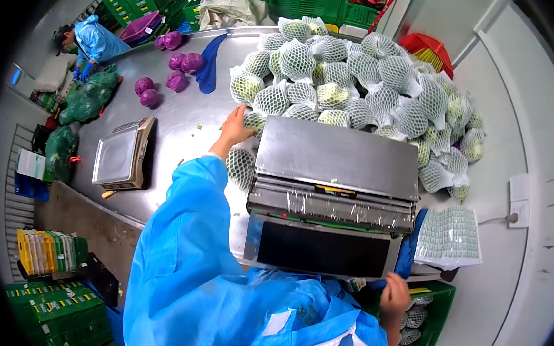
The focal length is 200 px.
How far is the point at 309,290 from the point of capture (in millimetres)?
279

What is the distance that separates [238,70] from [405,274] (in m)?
0.995

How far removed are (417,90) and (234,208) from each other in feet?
2.444

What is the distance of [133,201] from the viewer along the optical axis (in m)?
0.718

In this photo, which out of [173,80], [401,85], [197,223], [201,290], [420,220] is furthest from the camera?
[173,80]

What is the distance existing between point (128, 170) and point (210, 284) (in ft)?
2.307

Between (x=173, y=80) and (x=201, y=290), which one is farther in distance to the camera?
(x=173, y=80)

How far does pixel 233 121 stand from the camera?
0.559 m

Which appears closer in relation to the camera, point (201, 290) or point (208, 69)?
point (201, 290)

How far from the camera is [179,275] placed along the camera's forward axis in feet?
0.622

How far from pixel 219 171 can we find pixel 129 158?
52.2 cm

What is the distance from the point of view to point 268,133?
1.840ft

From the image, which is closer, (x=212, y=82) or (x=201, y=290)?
(x=201, y=290)

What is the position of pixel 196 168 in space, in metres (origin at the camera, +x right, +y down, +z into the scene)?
(-0.171, -0.011, 0.395)

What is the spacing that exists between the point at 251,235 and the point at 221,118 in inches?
19.28

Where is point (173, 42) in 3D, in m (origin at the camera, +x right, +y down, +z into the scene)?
(-0.598, -0.752, 0.838)

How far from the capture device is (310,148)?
21.21 inches

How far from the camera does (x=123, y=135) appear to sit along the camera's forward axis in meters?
0.688

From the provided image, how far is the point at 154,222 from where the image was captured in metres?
0.270

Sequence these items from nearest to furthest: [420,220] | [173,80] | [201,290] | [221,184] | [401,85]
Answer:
[201,290]
[221,184]
[401,85]
[420,220]
[173,80]

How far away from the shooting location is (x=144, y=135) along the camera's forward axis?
0.715 meters

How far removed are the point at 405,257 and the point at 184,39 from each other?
1.527 meters

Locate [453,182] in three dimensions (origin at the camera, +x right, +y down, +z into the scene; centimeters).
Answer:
(63.7, 2.3, 50.2)
